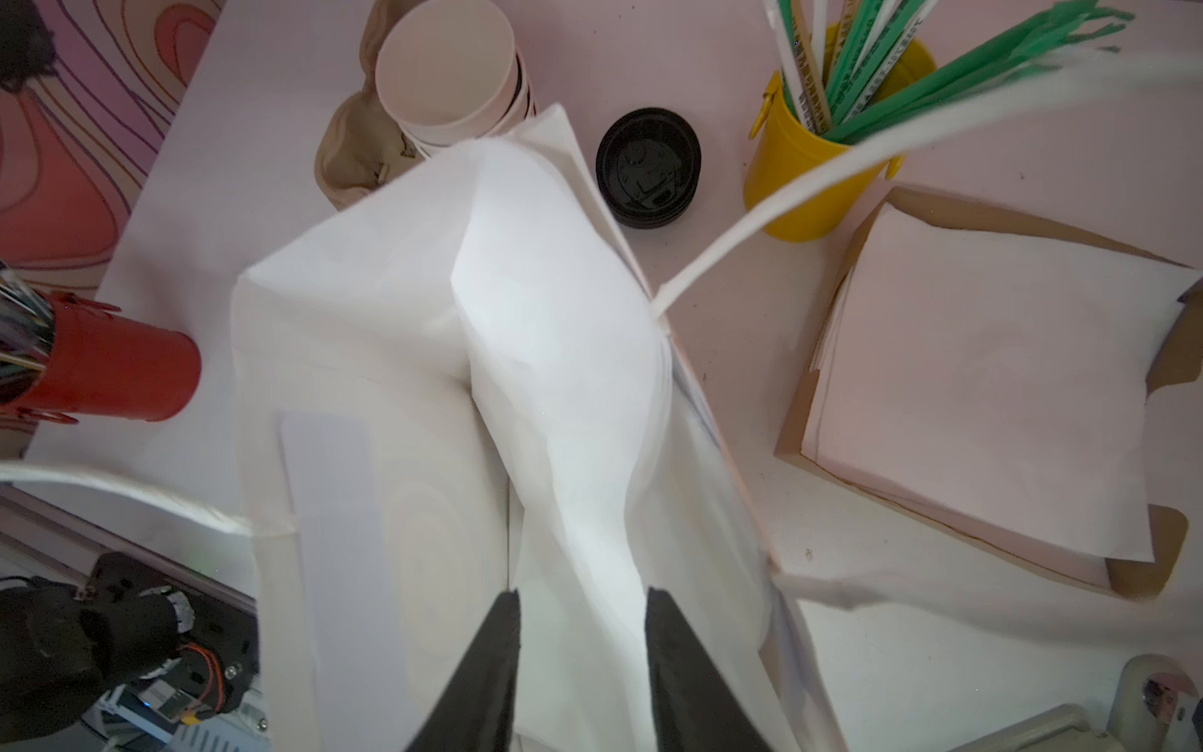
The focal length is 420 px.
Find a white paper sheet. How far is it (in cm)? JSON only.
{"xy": [1000, 338], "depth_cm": 30.7}
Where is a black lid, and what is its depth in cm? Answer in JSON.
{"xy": [649, 152], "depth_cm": 39.0}
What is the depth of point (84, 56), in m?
0.47
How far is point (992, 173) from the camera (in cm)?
37.0
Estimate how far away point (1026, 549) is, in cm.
27.8
